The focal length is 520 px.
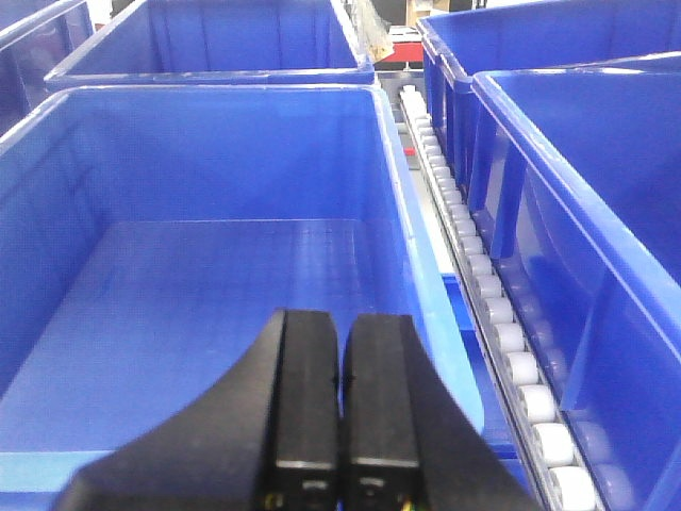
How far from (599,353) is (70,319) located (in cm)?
43.3

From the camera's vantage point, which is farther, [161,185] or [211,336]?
[161,185]

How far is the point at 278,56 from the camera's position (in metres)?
1.01

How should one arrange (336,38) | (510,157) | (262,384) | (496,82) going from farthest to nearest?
(336,38)
(496,82)
(510,157)
(262,384)

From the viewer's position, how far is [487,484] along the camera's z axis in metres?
0.07

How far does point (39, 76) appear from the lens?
0.84 m

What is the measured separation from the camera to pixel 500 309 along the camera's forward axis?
1.651 feet

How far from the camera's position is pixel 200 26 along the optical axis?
987 mm

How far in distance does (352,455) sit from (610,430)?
0.33 meters

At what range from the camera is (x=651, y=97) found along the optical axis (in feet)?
1.87

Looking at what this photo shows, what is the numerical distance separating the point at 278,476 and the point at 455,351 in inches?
6.72

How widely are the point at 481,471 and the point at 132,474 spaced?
0.04 metres

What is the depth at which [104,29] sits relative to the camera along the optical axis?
740 mm

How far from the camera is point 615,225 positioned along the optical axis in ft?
1.04

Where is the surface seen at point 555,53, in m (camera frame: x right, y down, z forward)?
(0.354, -0.277, 0.820)

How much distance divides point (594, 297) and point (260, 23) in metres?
0.84

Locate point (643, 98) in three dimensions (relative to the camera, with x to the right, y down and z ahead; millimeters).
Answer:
(340, -144, 570)

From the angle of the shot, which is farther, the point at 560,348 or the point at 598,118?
the point at 598,118

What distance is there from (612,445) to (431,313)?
180 millimetres

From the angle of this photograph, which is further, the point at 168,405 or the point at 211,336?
the point at 211,336

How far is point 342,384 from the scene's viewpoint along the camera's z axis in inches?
3.92

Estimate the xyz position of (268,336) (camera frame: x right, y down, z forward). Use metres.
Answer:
(-0.012, 0.021, 0.106)

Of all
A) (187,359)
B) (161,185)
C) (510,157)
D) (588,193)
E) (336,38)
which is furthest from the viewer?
(336,38)
